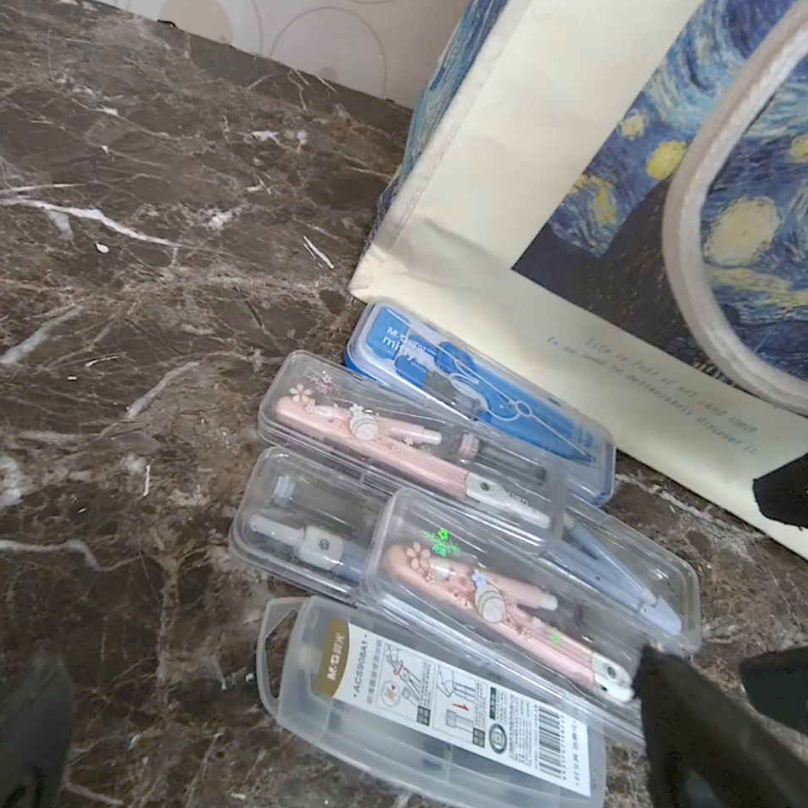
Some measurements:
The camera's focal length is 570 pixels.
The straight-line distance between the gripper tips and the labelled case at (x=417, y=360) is 0.212 m.
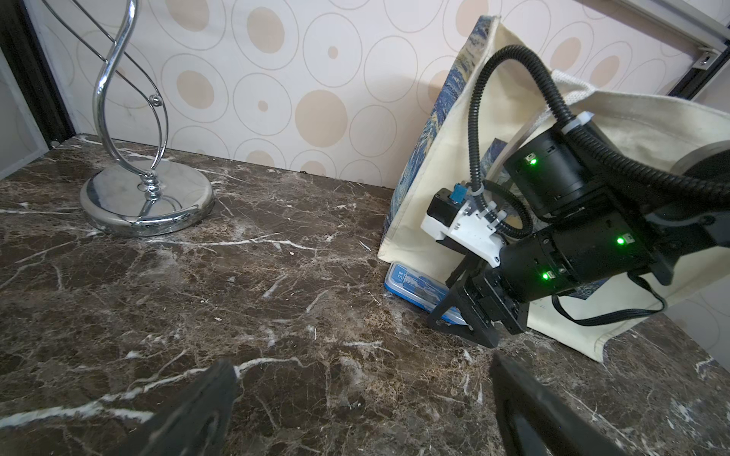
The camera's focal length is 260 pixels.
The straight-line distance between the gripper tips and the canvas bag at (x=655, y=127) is 0.289 m.
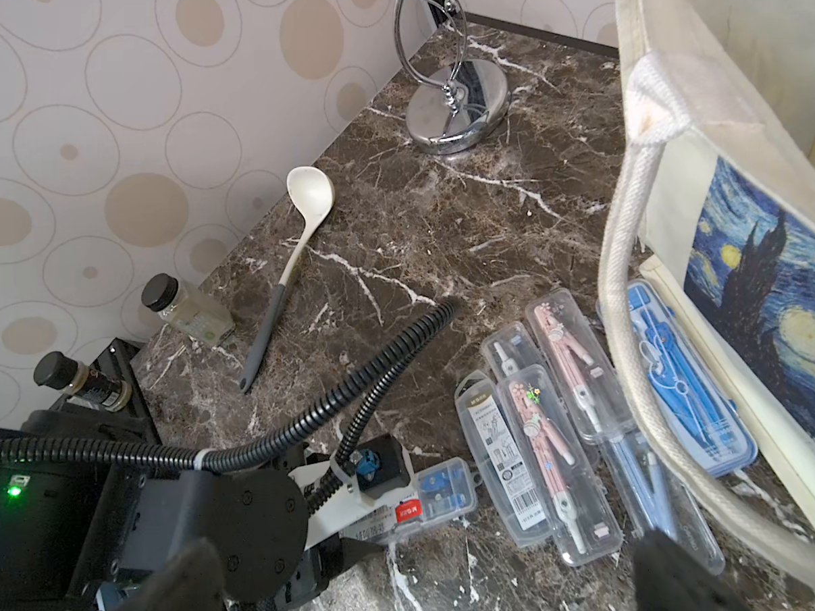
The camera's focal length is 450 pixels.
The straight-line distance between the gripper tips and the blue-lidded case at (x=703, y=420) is 0.320 m.
